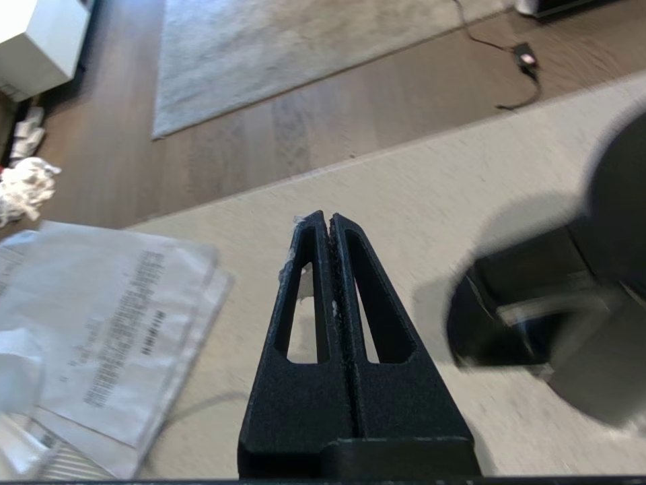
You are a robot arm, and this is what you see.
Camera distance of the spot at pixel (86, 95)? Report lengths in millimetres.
I'd say 2399 mm.
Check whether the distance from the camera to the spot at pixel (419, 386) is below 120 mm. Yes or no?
Yes
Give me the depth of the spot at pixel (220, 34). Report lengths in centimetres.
223.3 cm.
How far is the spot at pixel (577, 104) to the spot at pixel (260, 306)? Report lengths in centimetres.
Best guess: 36.4 cm.
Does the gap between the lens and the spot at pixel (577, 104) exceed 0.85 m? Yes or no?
No
